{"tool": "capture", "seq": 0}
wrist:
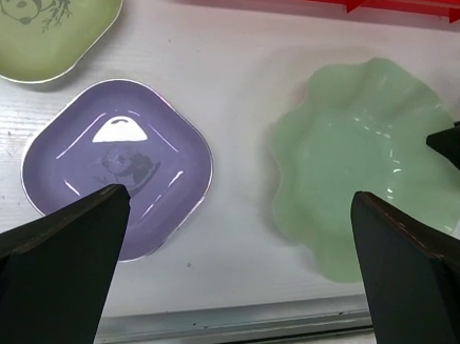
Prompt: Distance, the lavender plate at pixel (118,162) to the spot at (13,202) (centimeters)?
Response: 9.6 centimeters

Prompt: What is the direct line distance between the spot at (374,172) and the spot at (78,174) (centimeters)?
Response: 31.5 centimeters

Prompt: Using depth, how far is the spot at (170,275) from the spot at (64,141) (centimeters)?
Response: 16.2 centimeters

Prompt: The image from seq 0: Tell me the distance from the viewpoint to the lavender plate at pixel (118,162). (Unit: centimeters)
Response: 40.1 centimeters

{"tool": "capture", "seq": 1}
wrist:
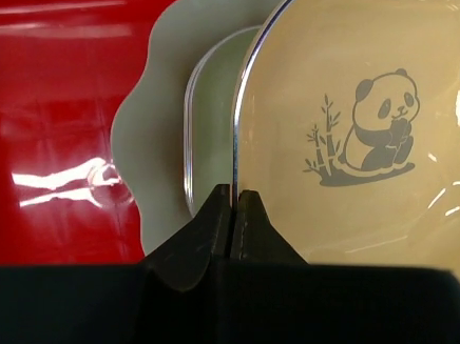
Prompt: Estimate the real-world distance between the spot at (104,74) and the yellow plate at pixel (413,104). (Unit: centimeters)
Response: 20.5 centimeters

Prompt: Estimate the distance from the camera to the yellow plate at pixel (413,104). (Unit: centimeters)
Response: 17.0 centimeters

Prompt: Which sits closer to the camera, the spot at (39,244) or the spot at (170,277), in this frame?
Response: the spot at (170,277)

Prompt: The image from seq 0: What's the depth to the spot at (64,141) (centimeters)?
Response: 38.2 centimeters

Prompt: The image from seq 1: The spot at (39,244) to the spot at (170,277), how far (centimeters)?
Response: 25.1 centimeters

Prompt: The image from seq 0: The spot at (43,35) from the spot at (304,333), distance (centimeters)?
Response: 40.2 centimeters

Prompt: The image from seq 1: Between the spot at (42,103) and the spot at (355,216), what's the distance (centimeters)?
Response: 21.7 centimeters

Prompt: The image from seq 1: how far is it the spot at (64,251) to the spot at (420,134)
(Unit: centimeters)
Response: 24.2 centimeters

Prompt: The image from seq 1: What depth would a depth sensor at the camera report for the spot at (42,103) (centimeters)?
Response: 28.2 centimeters

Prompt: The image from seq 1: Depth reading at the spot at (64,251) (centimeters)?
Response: 29.5 centimeters

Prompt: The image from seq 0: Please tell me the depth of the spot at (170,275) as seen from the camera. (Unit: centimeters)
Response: 41.6 centimeters

